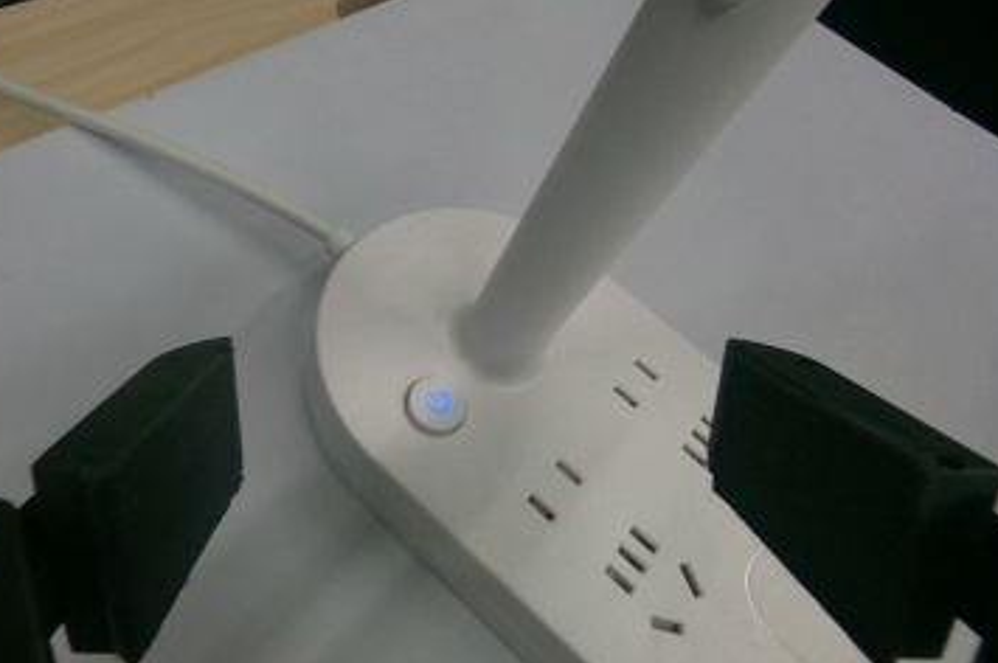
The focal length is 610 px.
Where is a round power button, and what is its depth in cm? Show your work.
Position in the image: (437, 403)
Endpoints: (413, 384), (456, 428)
Span in the image = sqrt((456 - 413)**2 + (428 - 384)**2) = 62 px
Actual span ~ 1.6 cm
Depth = focal length * actual span / span in the image = 610 * 1.6 / 62 = 15.7 cm
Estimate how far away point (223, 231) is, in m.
0.21
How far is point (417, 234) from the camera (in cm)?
18.5
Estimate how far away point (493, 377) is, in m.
0.16
